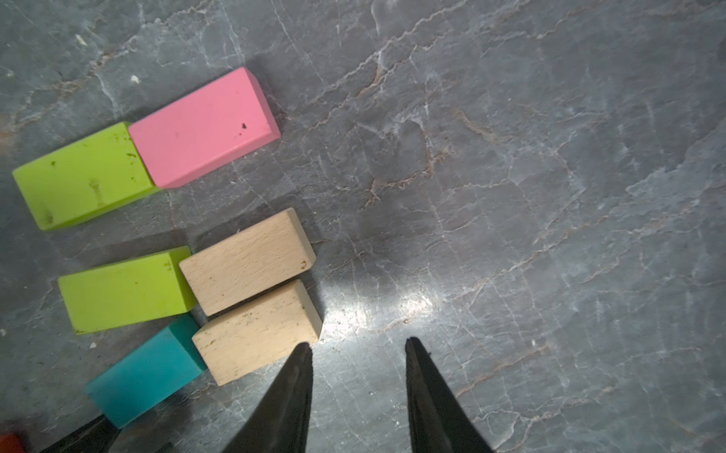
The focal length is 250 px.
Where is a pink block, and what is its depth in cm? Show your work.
Pixel: (210, 128)
Endpoints: (142, 161), (265, 99)
Apparent size = sqrt((265 - 142)**2 + (161 - 99)**2) = 138 px
True size ~ 6.2 cm
Depth = focal length * true size / apparent size = 250 * 6.2 / 138 = 11.2 cm
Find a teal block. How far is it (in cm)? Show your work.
Pixel: (165, 364)
Endpoints: (135, 349), (169, 395)
Apparent size = sqrt((169 - 135)**2 + (395 - 349)**2) = 57 px
True size ~ 2.9 cm
Depth = focal length * true size / apparent size = 250 * 2.9 / 57 = 12.7 cm
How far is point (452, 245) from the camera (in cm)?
13.4
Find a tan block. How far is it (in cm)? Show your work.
Pixel: (261, 257)
Endpoints: (235, 234), (262, 290)
Apparent size = sqrt((262 - 235)**2 + (290 - 234)**2) = 62 px
True size ~ 2.9 cm
Depth = focal length * true size / apparent size = 250 * 2.9 / 62 = 11.7 cm
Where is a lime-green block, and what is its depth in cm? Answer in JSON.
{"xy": [92, 176], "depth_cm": 11.8}
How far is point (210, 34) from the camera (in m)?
0.122
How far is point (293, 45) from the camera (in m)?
0.122
